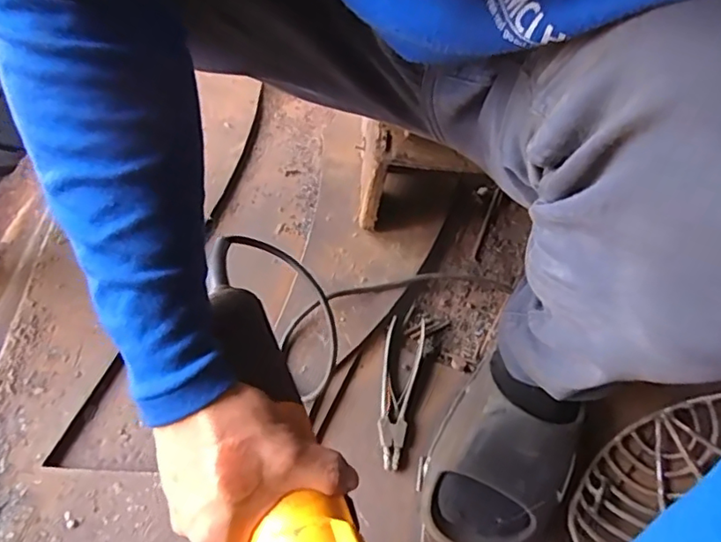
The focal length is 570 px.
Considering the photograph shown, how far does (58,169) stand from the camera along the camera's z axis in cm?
29.9

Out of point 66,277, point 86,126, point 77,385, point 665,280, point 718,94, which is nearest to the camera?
point 718,94

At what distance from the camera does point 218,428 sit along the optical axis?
0.30 meters

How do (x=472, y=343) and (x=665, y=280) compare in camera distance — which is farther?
(x=472, y=343)

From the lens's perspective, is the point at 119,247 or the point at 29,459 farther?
the point at 29,459

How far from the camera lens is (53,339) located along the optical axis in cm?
56.2

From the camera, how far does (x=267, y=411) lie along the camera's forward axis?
1.050ft

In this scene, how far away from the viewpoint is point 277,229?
0.69 metres

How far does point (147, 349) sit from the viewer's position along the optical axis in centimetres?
30.3

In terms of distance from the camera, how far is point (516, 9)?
211mm

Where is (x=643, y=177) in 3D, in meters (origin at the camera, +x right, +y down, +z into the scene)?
(0.089, -0.029, 0.179)

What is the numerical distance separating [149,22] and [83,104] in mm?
61

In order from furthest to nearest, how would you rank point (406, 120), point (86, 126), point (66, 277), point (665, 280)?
point (66, 277)
point (406, 120)
point (86, 126)
point (665, 280)

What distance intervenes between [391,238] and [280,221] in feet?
0.45

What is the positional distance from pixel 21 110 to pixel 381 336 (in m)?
0.41

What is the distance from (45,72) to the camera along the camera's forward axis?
282mm

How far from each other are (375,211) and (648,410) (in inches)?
13.68

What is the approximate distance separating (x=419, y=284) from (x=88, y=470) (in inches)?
15.15

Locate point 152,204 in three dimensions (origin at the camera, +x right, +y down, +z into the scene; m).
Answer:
(-0.111, -0.036, 0.306)

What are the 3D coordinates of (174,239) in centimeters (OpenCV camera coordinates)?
(-10.4, -1.7, 31.8)

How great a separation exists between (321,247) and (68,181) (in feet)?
1.27

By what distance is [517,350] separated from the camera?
18.67 inches

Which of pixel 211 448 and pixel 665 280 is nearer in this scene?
pixel 665 280
